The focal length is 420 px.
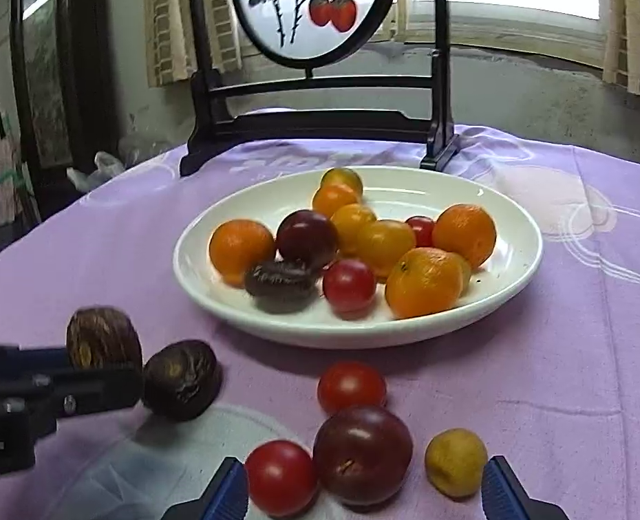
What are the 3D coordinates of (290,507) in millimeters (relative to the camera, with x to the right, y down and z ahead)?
(-13, 91, 139)

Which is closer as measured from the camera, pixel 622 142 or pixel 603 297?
pixel 603 297

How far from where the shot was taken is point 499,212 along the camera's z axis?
0.32 meters

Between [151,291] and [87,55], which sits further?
[87,55]

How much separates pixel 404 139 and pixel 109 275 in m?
0.36

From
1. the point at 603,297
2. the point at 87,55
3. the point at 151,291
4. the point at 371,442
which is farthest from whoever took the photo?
the point at 87,55

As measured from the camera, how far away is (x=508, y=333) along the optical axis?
0.741 ft

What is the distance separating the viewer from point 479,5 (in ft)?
2.99

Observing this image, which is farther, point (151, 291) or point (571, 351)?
point (151, 291)

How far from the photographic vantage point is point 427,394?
19.4 centimetres

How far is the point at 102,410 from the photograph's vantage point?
140 millimetres

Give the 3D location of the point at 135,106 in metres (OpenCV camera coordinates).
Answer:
(-0.729, -0.641, 1.504)

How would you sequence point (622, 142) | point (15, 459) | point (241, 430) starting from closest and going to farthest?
point (15, 459), point (241, 430), point (622, 142)

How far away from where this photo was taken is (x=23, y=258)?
1.364 ft

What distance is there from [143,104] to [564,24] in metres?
1.42

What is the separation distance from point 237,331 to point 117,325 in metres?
0.10

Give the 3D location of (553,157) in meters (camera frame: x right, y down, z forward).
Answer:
(0.280, -0.141, 0.460)

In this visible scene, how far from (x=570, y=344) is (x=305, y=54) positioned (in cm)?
46.1

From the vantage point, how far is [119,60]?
4.656 ft

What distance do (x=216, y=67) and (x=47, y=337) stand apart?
109.6 centimetres

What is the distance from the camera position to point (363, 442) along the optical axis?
139 mm

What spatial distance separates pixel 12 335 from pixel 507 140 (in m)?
0.61

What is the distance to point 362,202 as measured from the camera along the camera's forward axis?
1.251 feet
